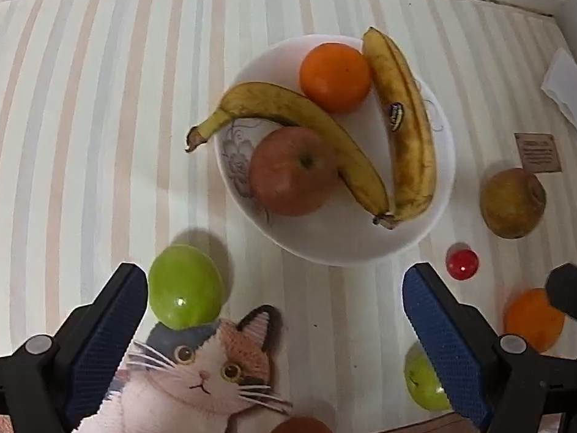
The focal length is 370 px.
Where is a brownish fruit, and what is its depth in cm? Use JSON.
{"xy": [292, 166], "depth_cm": 24.3}
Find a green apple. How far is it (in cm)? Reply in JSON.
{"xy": [183, 277], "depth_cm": 23.4}
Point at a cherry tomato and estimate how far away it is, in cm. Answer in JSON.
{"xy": [462, 263], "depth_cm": 28.1}
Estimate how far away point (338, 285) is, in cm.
28.5
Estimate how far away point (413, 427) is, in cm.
24.6
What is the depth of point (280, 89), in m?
0.285
